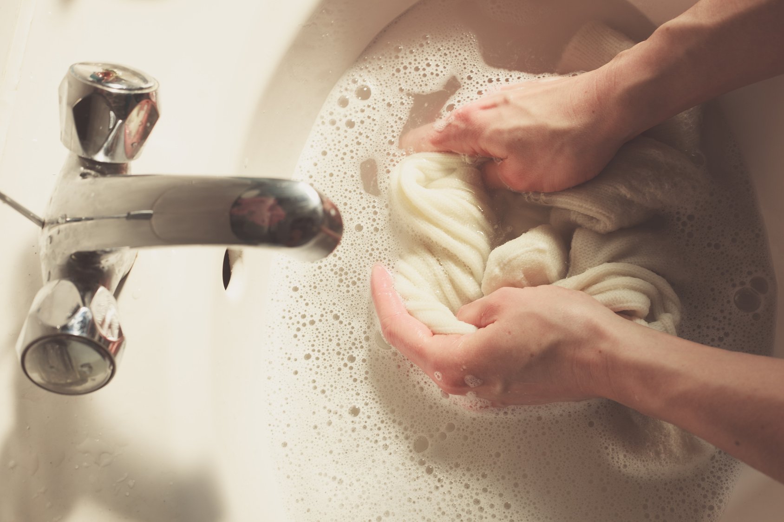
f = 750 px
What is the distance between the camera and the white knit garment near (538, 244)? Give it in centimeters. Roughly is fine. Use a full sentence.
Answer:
The white knit garment near (538, 244) lies at roughly 59 cm from the camera.
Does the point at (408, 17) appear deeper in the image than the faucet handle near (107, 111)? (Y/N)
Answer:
Y.
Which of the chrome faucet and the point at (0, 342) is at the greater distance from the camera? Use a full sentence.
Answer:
From the camera's viewpoint, the farther of the chrome faucet and the point at (0, 342) is the point at (0, 342).
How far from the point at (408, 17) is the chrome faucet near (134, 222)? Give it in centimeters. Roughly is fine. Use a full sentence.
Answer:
Between the chrome faucet near (134, 222) and the point at (408, 17), the distance is 37 cm.
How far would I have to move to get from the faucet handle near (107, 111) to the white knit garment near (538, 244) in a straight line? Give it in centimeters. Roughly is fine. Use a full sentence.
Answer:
The Euclidean distance from the faucet handle near (107, 111) to the white knit garment near (538, 244) measures 33 cm.
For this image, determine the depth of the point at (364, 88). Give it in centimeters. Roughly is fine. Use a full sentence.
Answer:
From where the picture was taken, the point at (364, 88) is about 65 cm away.
